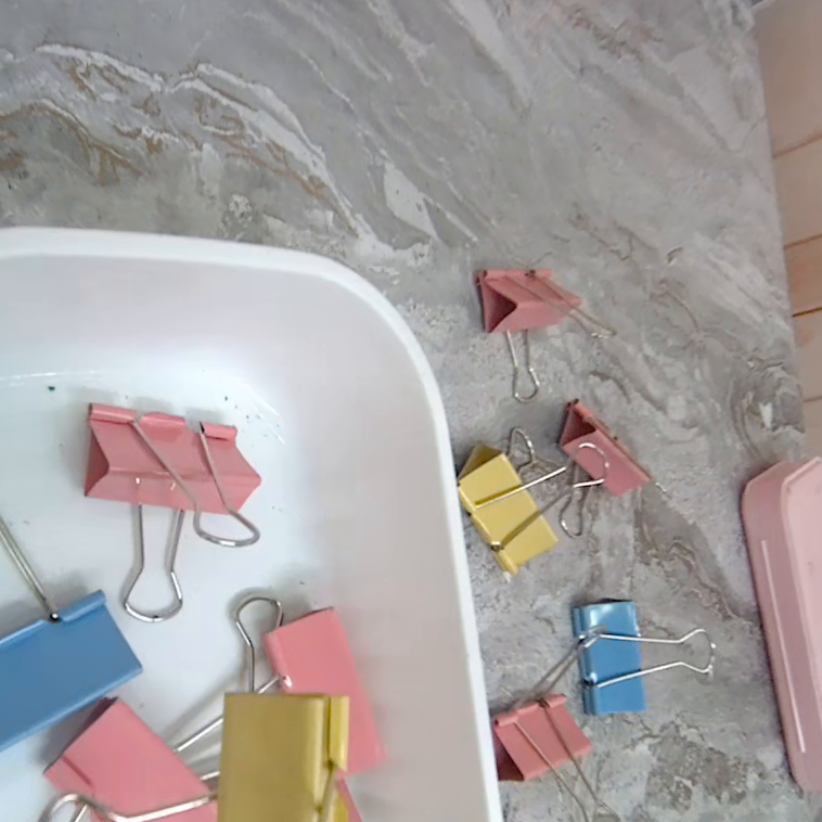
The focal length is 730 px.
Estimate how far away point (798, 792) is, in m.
0.497
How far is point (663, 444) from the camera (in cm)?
42.2
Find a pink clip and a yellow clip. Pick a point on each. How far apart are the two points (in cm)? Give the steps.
Pink clip: pixel (592, 447), depth ~ 35.6 cm
Yellow clip: pixel (505, 514), depth ~ 31.0 cm
Offset in the image plane ~ 6.3 cm
Depth offset = 35.6 - 31.0 = 4.6 cm
Distance = sqrt(offset in the image plane**2 + depth offset**2) = sqrt(6.3**2 + 4.6**2) = 7.8 cm
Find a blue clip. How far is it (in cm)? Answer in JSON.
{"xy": [614, 691], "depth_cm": 35.3}
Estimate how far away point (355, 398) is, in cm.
22.5
